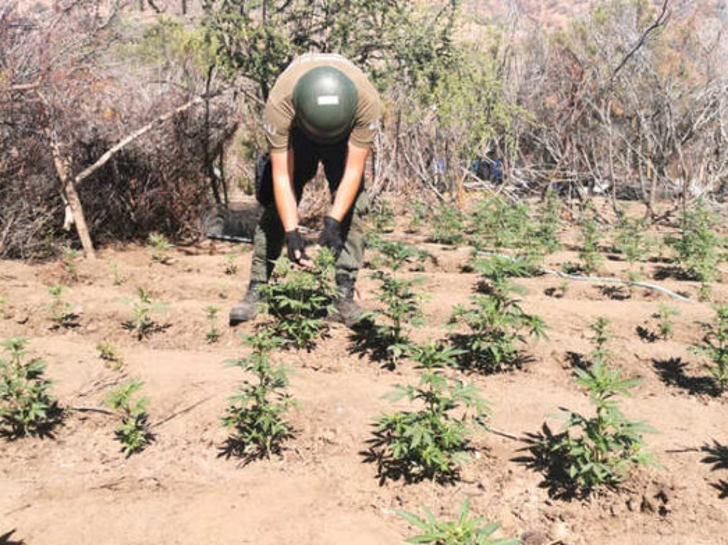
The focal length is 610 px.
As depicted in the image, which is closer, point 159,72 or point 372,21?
point 372,21

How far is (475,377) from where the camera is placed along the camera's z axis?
3312mm

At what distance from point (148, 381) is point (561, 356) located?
90.0 inches

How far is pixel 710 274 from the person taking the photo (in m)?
4.99

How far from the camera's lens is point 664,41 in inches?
377

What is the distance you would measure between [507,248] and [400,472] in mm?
4748

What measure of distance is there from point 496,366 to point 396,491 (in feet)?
4.24

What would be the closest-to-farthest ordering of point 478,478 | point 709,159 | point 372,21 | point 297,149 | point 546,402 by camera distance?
1. point 478,478
2. point 546,402
3. point 297,149
4. point 372,21
5. point 709,159

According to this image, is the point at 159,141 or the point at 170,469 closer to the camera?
the point at 170,469

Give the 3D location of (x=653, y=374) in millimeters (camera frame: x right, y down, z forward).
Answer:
(1676, 592, 3427)

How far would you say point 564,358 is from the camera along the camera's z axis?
11.6 ft

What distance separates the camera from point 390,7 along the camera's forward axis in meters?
5.82

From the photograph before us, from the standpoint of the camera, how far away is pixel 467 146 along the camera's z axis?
9016 mm

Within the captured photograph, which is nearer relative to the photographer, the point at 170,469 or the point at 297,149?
the point at 170,469

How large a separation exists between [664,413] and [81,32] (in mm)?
5335

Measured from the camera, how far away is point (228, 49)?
561 centimetres

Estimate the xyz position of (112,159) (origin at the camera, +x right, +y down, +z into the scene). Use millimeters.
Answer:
(-2409, -1090, 6003)

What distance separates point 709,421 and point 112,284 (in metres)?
4.25

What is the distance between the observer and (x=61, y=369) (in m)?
3.31

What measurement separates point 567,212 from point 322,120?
708 centimetres

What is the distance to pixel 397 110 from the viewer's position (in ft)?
28.3

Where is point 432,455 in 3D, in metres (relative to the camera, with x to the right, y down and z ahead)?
(0.26, 0.69, 2.30)

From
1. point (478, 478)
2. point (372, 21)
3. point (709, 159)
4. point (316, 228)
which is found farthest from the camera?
point (709, 159)
